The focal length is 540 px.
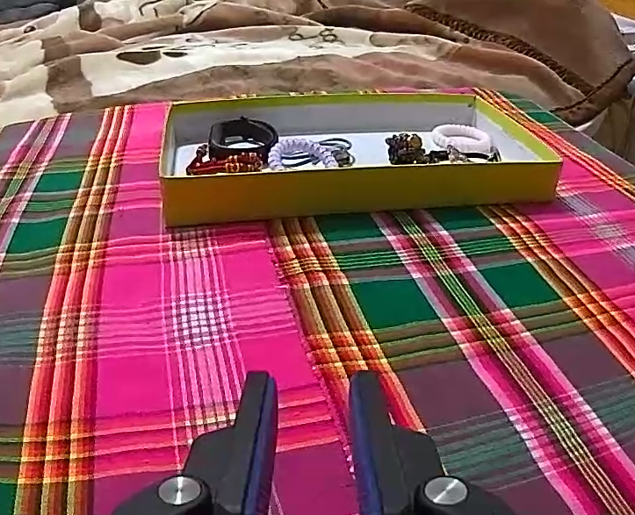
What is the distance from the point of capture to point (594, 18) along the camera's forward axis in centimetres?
88.8

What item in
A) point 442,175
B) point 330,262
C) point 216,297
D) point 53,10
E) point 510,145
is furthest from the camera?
point 53,10

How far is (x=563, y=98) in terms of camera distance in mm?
855

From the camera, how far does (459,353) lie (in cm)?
24.4

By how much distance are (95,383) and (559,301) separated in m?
0.24

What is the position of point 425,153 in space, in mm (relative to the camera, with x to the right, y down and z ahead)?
(81, -78, 396)

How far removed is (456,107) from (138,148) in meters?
0.29

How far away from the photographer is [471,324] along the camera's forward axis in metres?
0.26

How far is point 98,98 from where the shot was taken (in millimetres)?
708

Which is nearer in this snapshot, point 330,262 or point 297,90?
point 330,262

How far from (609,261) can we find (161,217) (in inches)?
11.55

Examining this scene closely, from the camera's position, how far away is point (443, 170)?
1.131ft

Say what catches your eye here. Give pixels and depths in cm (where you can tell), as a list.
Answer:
- bed blanket (147, 45)
- yellow tray (359, 189): 34.1 cm
- plaid cloth (183, 300): 26.8 cm

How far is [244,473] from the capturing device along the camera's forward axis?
0.09 metres

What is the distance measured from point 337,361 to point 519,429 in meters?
0.09

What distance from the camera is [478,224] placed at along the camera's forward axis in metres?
0.34

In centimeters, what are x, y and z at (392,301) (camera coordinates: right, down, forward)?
(3.8, 2.3, 27.5)
